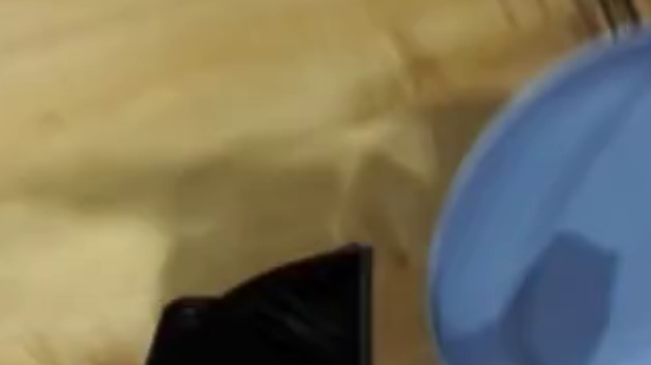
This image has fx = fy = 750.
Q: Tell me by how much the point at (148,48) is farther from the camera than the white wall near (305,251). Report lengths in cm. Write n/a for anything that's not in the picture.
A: n/a
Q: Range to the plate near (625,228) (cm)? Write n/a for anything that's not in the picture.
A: 29.7 cm
